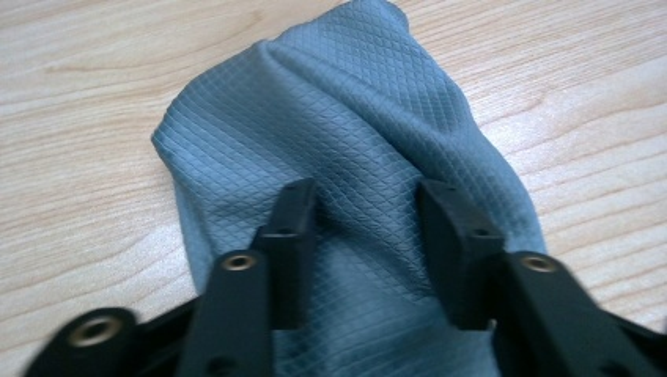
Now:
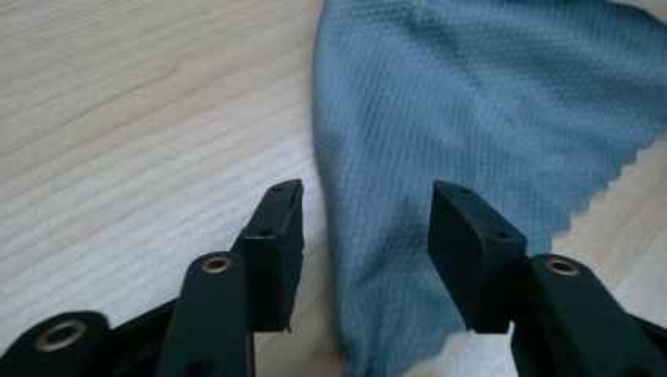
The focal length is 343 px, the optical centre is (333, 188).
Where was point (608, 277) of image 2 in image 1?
out of view
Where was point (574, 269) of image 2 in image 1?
on the gripper
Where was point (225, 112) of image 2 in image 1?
[610, 163]
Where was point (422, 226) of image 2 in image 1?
moved
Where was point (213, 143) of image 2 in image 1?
[603, 199]
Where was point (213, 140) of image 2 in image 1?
[602, 195]
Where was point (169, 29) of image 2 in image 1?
[523, 51]
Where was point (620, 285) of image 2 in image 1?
out of view
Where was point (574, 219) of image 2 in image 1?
out of view
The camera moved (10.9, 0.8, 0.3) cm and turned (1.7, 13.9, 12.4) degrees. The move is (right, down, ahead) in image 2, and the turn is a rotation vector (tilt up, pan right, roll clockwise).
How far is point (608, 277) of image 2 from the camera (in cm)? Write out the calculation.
In image 1: out of view, so can't triangulate
Depth by eye ≈ 12.1 cm
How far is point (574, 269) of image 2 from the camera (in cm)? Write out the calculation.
In image 1: it moves with the camera, so can't triangulate
Depth by eye ≈ 6.5 cm
